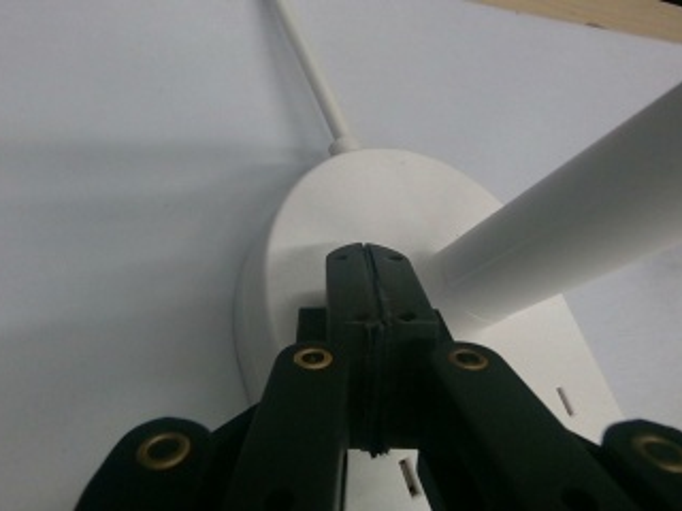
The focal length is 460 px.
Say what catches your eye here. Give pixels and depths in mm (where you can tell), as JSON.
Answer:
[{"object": "stem", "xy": [614, 203], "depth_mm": 77}, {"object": "thin white cord", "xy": [310, 69]}]

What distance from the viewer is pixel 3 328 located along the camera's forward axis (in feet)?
0.352

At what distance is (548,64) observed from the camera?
0.281 meters

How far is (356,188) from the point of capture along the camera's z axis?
0.132 m

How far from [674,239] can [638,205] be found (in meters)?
0.010

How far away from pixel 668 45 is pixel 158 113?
413mm

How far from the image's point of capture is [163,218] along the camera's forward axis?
136 millimetres

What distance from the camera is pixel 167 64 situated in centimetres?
16.0

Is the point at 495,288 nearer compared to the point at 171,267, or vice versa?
the point at 495,288

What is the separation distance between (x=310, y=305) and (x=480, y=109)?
0.166m

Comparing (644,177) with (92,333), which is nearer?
(644,177)

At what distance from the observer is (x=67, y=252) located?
12.1cm

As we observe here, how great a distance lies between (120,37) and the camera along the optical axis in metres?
0.156

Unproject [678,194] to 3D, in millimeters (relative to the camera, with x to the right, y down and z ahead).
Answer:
(51, -9, 71)

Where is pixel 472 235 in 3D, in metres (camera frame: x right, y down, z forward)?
(0.027, -0.004, 0.099)

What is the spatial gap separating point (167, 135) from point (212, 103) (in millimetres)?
22

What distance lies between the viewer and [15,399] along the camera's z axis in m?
0.103

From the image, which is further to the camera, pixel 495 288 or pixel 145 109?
pixel 145 109
